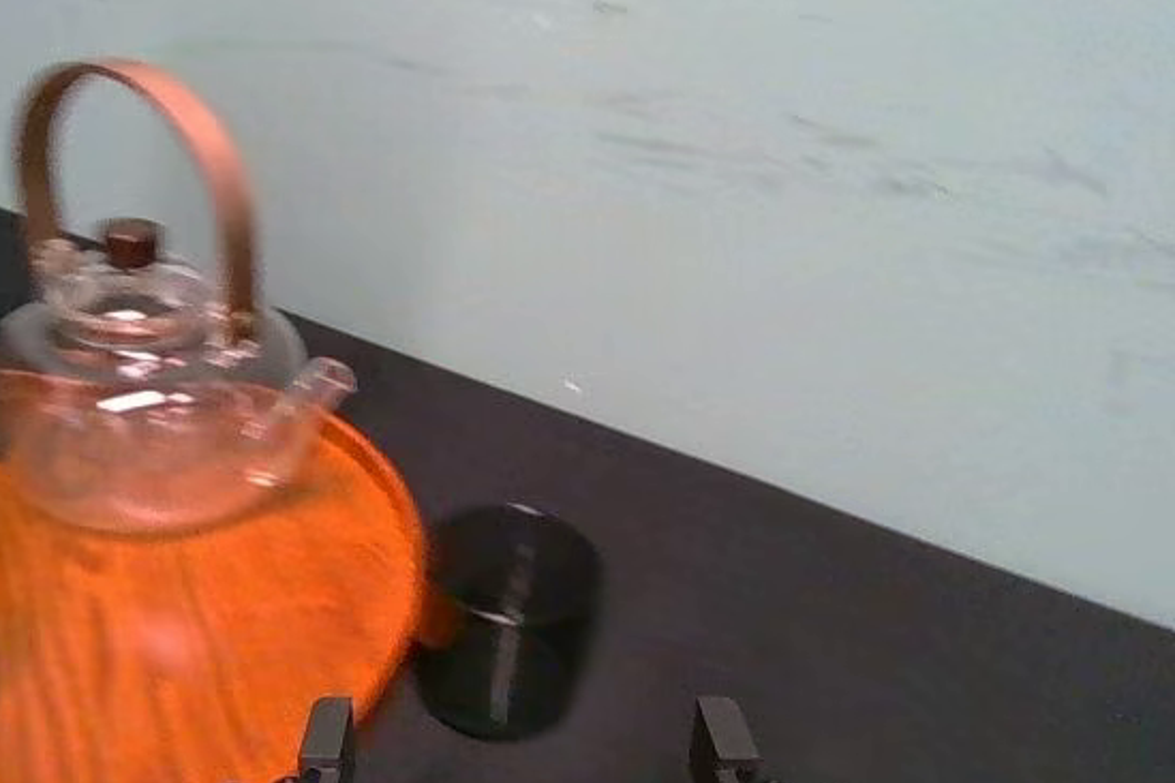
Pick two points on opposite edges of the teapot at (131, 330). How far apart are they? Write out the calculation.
Actual span: about 18.4 cm
Opposite edges: (24, 125), (228, 515)
Span in pixels = sqrt((228 - 24)^2 + (515 - 125)^2) = 440 px
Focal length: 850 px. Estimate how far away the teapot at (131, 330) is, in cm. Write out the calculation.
Depth = focal length * actual span / span in pixels = 850 * 18.4 / 440 = 35.5 cm
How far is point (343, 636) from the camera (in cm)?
32.7
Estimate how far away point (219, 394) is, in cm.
34.7
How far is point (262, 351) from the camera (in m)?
0.362
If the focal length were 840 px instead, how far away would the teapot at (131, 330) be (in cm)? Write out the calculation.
Depth = focal length * actual span / span in pixels = 840 * 18.4 / 440 = 35.1 cm
